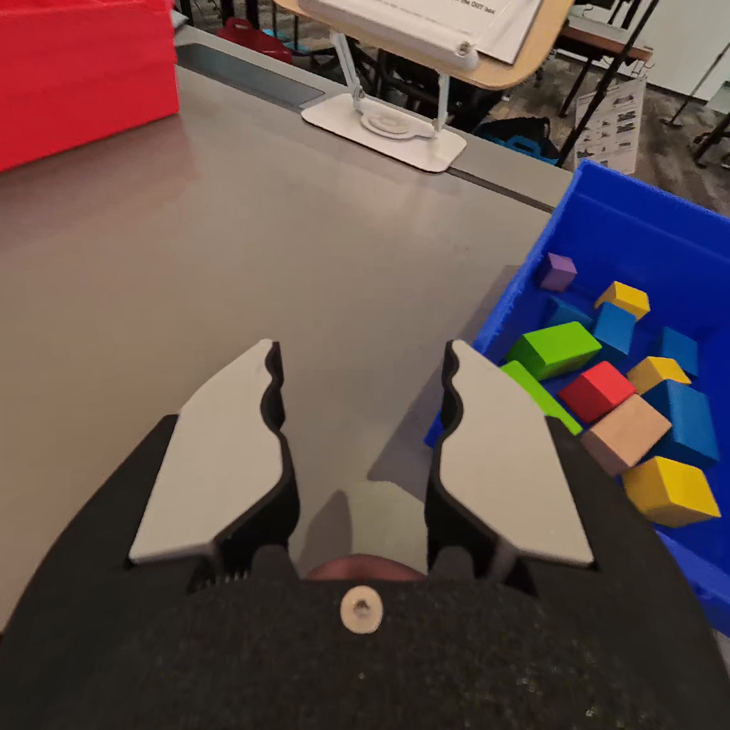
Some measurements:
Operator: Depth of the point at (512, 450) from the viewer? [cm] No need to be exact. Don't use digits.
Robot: Eight centimetres.
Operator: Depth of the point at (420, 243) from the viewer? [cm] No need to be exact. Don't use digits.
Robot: Thirty-seven centimetres.
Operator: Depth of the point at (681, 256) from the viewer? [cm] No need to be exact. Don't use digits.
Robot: Thirty-one centimetres.
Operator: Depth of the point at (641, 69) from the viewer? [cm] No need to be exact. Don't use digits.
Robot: One hundred sixty-five centimetres.
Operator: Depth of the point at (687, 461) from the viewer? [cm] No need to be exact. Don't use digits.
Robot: Twenty-three centimetres.
